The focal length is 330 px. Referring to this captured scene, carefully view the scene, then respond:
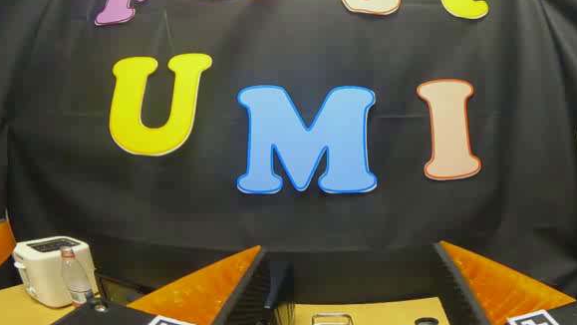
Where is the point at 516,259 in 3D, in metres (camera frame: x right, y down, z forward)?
(0.576, 0.324, 0.653)

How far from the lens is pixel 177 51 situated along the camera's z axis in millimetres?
827

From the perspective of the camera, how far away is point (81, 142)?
833 millimetres

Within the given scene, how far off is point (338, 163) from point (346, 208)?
0.409 ft

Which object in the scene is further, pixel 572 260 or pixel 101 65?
pixel 101 65

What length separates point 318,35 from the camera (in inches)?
30.98

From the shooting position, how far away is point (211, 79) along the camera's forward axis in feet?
2.661

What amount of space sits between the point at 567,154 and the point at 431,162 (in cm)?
39.7

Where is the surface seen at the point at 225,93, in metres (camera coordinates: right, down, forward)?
(-0.167, -0.198, 0.805)

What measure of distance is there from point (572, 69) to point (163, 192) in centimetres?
118.3

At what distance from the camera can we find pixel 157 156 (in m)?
0.819

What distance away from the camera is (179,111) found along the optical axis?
2.670 feet

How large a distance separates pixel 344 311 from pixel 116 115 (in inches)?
33.28

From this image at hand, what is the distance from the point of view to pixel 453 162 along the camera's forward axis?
0.720 metres

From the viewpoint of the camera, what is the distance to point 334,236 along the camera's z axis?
0.754 meters

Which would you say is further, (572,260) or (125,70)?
(125,70)

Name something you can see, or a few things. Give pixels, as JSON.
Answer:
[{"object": "small clear bottle", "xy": [77, 275]}]
